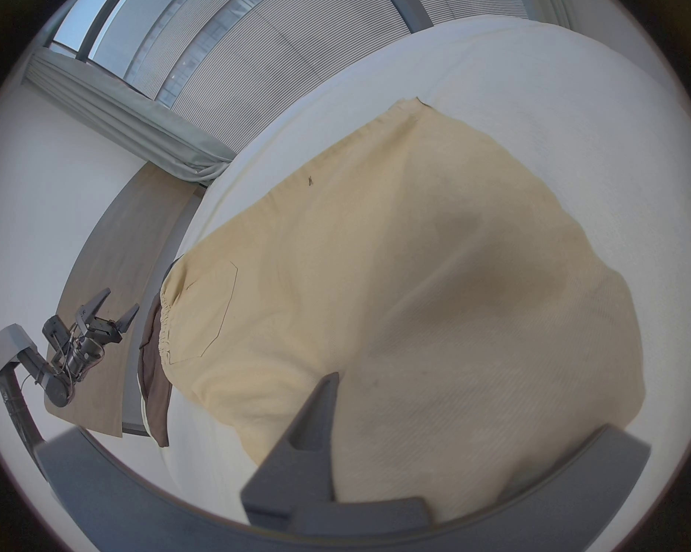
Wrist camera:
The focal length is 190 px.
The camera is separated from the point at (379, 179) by 0.165 meters.
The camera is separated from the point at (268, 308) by 0.188 meters.
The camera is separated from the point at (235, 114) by 0.819 meters.
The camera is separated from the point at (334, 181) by 0.186 meters.
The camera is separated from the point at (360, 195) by 0.170 meters.
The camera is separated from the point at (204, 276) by 0.289 meters.
